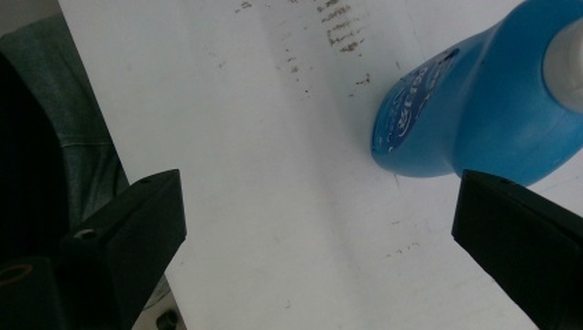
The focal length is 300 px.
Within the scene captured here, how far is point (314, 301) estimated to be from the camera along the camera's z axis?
0.29 metres

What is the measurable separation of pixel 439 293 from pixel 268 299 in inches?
6.45

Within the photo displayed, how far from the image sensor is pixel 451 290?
0.935 ft

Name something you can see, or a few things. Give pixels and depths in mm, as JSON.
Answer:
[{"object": "bottle", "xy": [483, 116], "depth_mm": 122}]

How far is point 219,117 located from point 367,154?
143 millimetres

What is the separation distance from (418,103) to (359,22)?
0.13 m

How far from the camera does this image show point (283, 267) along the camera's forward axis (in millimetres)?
286

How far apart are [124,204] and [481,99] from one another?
13.3 cm

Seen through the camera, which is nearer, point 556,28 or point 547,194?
point 556,28

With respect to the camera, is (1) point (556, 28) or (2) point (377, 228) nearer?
(1) point (556, 28)

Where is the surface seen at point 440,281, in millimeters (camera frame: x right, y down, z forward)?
(143, 112, 285)

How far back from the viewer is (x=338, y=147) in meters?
0.28

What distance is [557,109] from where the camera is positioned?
107 millimetres

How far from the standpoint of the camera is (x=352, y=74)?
27.6cm

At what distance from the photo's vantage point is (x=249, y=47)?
0.28 metres

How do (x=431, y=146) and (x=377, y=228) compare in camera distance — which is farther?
(x=377, y=228)

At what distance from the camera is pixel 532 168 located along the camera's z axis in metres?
0.12

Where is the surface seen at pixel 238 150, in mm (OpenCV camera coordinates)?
(-49, -13, 281)
